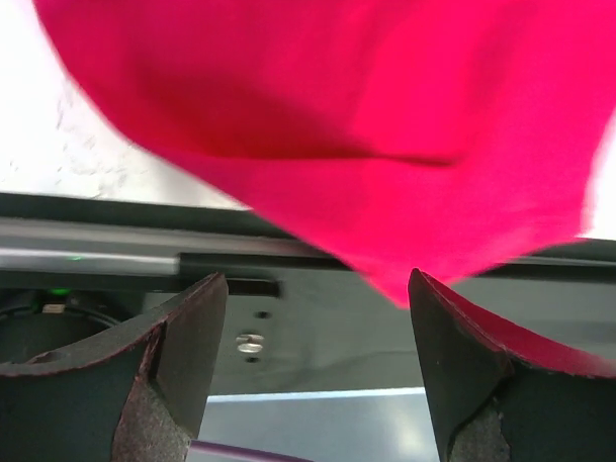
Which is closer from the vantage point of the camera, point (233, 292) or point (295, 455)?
point (233, 292)

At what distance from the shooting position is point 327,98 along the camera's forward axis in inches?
5.54

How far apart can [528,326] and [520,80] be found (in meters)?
0.181

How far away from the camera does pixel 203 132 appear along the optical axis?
14.3 centimetres

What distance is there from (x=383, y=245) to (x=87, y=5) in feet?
0.470

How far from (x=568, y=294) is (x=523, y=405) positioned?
226 millimetres

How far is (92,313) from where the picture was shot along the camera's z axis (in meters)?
0.170

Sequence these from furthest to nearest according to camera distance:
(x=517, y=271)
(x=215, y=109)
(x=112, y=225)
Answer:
(x=517, y=271), (x=112, y=225), (x=215, y=109)

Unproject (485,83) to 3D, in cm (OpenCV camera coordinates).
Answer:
(6.6, -5.5, 14.4)

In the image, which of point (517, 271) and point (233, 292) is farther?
point (517, 271)

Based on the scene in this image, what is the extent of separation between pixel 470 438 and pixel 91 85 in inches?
5.72

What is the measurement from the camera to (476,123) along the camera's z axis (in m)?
0.154

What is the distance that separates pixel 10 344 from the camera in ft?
0.501

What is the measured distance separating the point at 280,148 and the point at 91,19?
0.070m

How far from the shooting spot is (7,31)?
0.115 m

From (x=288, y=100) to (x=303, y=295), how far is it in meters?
0.104

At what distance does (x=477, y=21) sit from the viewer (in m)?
0.130

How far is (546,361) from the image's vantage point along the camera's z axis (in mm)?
64

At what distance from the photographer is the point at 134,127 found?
137mm

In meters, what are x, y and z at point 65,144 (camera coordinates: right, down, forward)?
(-0.084, -0.030, 0.139)

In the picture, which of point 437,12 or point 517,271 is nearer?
point 437,12

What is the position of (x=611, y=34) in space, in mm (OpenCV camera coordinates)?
(110, -71, 139)

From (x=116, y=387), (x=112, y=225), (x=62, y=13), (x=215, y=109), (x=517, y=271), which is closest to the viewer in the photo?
(x=116, y=387)
